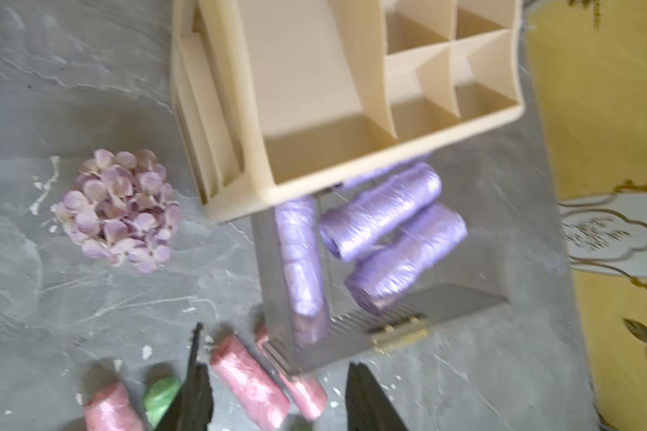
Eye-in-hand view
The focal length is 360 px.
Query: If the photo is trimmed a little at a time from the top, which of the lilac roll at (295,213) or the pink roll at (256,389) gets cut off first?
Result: the lilac roll
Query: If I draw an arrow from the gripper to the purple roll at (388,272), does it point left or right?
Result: right
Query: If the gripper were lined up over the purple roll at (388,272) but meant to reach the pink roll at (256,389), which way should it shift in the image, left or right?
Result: left
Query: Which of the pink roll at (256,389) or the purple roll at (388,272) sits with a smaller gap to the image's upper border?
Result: the purple roll
